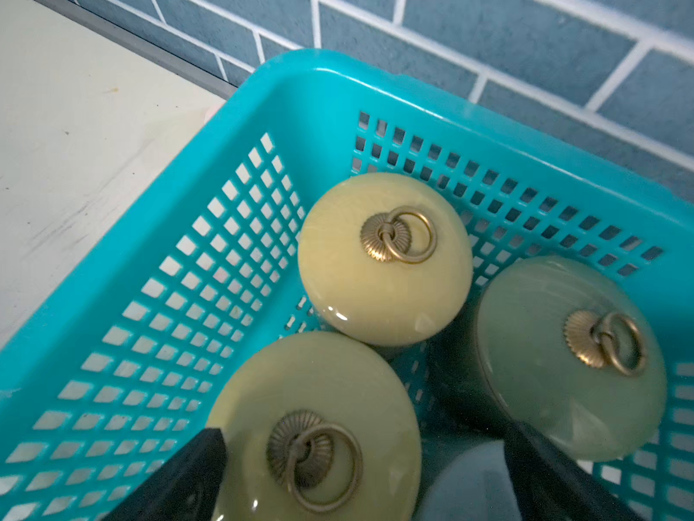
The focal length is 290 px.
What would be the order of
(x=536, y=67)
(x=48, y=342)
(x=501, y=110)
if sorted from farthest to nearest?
1. (x=501, y=110)
2. (x=536, y=67)
3. (x=48, y=342)

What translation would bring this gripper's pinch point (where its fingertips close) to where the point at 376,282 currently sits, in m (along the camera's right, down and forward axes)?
(0.010, -0.044, 0.030)

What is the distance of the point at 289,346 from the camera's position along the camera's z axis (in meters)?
0.118

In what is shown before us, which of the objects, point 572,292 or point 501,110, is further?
point 501,110

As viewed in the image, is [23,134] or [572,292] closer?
[572,292]

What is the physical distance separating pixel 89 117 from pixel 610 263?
0.422m

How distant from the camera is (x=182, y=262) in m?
0.132

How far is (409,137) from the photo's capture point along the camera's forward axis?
0.160 metres

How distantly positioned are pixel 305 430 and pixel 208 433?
3.0 cm

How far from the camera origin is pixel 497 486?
100 mm

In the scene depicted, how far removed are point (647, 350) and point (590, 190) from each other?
6.9 centimetres

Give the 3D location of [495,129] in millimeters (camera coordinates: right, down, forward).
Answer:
(73, -59, 142)

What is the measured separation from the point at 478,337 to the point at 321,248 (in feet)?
0.254

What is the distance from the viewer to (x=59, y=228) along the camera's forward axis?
23.6 centimetres

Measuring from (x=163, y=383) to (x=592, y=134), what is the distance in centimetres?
27.7

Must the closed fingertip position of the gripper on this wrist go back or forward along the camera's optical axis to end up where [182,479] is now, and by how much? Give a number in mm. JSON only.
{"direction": "back", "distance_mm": 20}

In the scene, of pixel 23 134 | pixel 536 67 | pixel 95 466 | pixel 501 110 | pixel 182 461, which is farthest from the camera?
pixel 23 134

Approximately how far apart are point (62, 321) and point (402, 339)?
123 millimetres

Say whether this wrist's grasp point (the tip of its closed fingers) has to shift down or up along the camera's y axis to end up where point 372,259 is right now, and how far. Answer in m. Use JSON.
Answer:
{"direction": "up", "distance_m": 0.053}

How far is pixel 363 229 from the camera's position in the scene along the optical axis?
128mm

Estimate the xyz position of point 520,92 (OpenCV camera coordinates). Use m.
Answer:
(0.112, -0.100, 0.186)

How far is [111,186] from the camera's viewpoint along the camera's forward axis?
0.832 ft

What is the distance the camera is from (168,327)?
139 mm

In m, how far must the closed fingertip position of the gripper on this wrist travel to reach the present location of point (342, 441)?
0.008

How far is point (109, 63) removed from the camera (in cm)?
30.4

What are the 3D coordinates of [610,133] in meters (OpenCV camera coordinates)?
(0.158, -0.071, 0.172)
